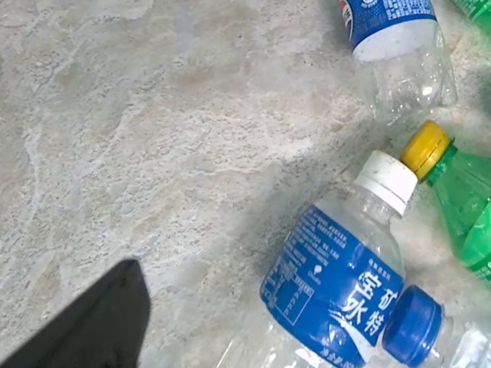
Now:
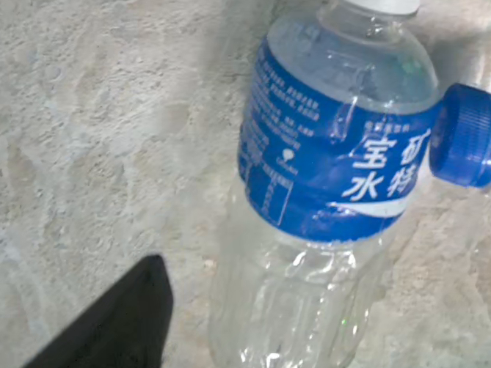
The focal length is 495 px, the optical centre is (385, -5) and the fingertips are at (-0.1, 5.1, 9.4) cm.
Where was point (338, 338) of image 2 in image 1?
out of view
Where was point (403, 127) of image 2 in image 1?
[387, 275]
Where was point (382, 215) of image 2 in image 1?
[358, 349]
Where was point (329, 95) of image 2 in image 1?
[354, 235]
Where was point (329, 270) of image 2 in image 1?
out of view
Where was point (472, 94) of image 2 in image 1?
[421, 293]
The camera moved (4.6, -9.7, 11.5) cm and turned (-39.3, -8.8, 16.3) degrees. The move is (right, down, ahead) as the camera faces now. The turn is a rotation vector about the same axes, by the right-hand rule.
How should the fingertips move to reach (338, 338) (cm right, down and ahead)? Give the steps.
In image 1: out of view, so can't triangulate
Depth by eye ≈ 17.3 cm
Right of the camera ≈ -1.6 cm
Down from the camera ≈ 11.2 cm
Offset = (right, down, depth) - fingertips = (-1.6, 11.2, 17.3) - (-0.1, 5.1, 9.4) = (-1.5, 6.1, 7.9) cm
Would the fingertips close on that exact spot? no
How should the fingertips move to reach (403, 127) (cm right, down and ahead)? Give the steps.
In image 1: (387, 275)
Lens distortion: small
With the camera's turn undone = (387, 275) rotated by (39.3, 8.8, -16.3) degrees = (486, -107)
Parallax in y = -107 - 127 = -234 px
Pixels from centre = -107 - (-5) = -102 px
Depth = (focal length * move down - pixels from centre * move ahead) / parallax = (495 * (-9.7) - (-102) * 11.5) / (-234) = (-4801.5 - (-1173)) / (-234) = -3628.5 / (-234) = 15.5 cm
Right of the camera ≈ 0.6 cm
Down from the camera ≈ 3.9 cm
Offset = (right, down, depth) - fingertips = (0.6, 3.9, 15.5) - (-0.1, 5.1, 9.4) = (0.7, -1.2, 6.1) cm
Would the fingertips close on that exact spot? no
